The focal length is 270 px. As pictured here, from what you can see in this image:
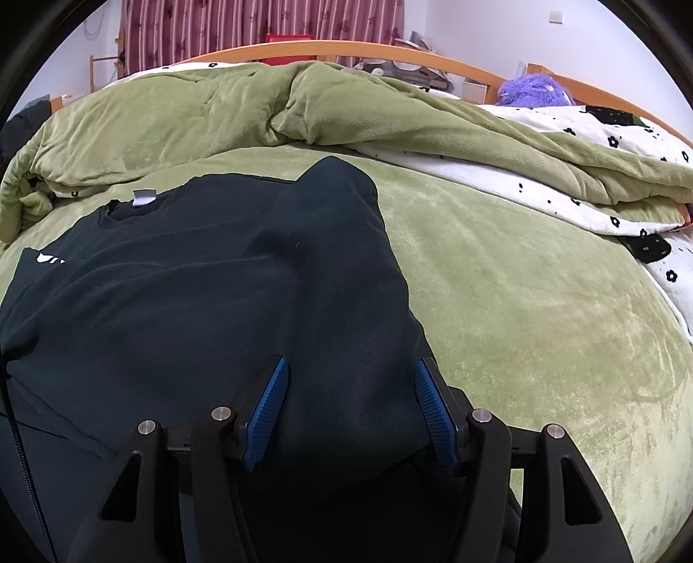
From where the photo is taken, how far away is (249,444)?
0.066 metres

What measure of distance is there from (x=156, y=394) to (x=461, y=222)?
10.99 inches

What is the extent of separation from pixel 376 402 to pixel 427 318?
3.01 inches

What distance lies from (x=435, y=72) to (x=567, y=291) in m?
1.830

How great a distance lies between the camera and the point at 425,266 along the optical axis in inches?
7.68

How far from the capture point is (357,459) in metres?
0.088

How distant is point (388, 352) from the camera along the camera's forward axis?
113mm

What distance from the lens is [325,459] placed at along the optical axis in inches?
3.43

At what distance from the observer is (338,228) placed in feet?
0.518

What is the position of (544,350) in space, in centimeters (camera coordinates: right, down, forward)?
(13.1, 3.7, 14.5)

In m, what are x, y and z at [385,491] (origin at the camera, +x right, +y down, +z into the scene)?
(0.014, 0.079, 0.086)

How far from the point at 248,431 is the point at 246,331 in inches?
2.58

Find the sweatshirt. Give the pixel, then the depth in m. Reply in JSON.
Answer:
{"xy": [195, 303], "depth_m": 0.135}

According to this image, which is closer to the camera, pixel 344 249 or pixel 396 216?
pixel 344 249

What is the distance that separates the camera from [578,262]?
22.8 centimetres

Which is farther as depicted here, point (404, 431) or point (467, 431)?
point (404, 431)

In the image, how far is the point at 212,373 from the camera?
0.359 ft

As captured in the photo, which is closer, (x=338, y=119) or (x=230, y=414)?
(x=230, y=414)

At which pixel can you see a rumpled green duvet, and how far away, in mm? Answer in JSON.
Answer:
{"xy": [173, 117], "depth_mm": 343}
